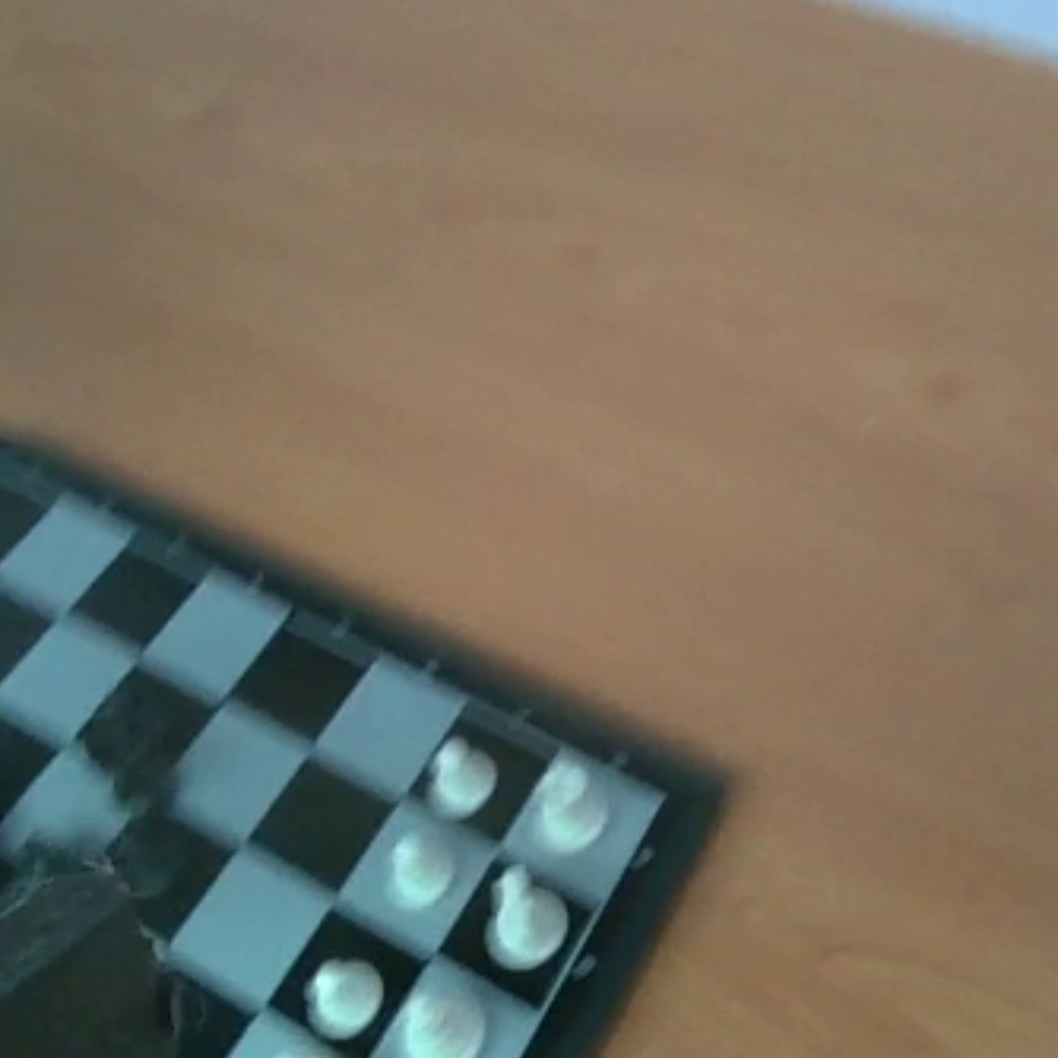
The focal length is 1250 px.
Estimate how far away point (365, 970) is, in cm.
31.5
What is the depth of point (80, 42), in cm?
56.8
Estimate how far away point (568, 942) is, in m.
0.319
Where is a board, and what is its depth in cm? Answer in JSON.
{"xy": [45, 600], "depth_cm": 38.2}
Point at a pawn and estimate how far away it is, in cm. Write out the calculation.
Position in the image: (530, 920)
Edge pixels: (521, 967), (535, 886)
Span in the image = √((535 - 521)² + (967 - 886)²) = 82 px
Physical span ≈ 2.0 cm
Distance from the camera = focal length · physical span / span in the image = 1250 · 2.0 / 82 = 30.5 cm
